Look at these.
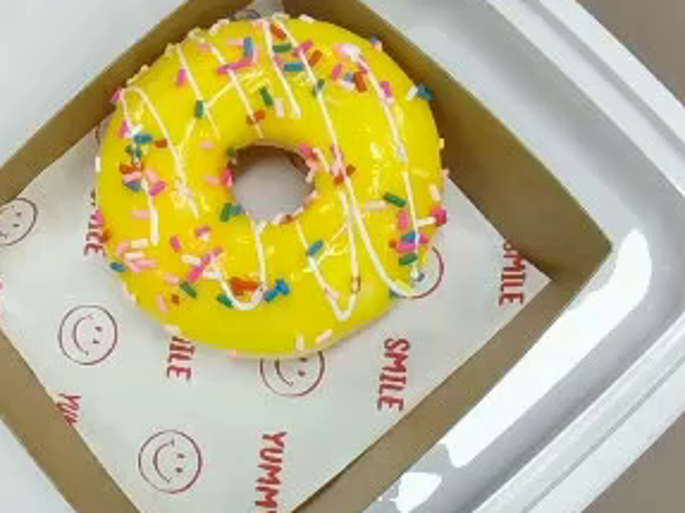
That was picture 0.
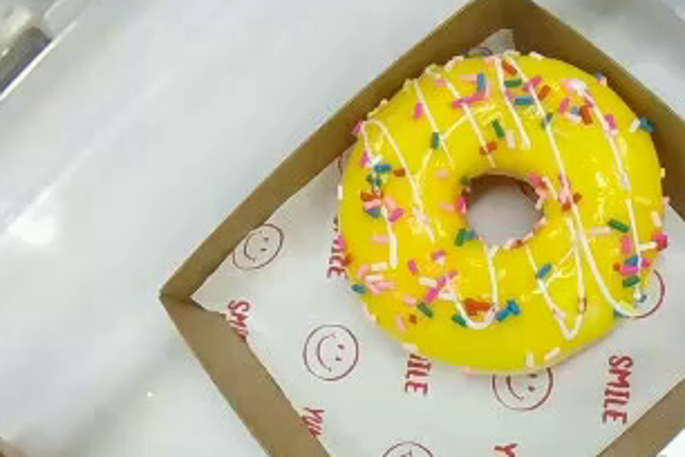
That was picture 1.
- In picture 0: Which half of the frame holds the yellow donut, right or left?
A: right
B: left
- B
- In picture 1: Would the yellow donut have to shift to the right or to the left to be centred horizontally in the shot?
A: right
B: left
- B
